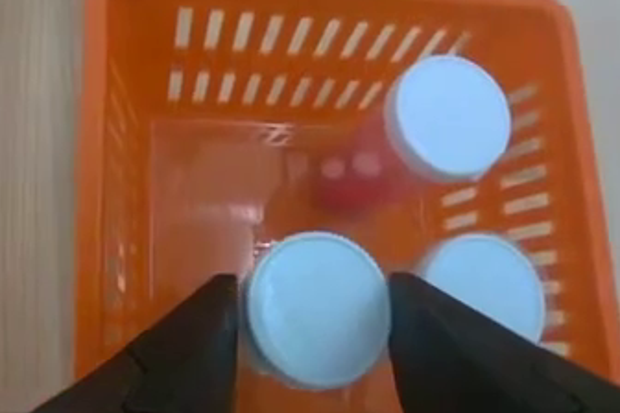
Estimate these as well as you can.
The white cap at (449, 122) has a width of 2.6 centimeters.
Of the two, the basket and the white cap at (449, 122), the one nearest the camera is the white cap.
